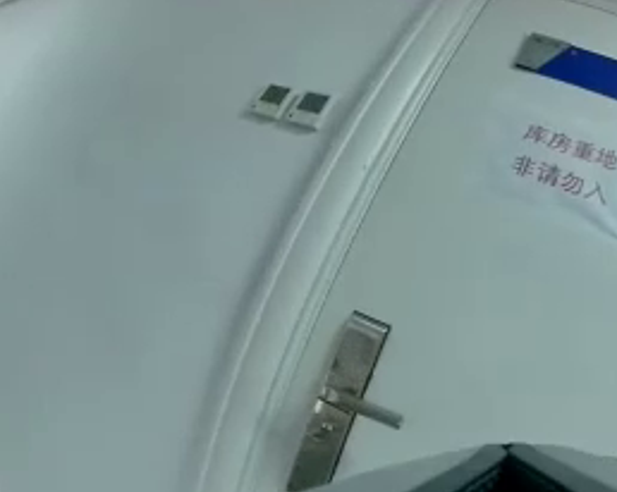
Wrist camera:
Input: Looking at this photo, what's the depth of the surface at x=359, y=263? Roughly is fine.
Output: 0.64 meters.
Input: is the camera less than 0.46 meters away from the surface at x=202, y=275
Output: No.
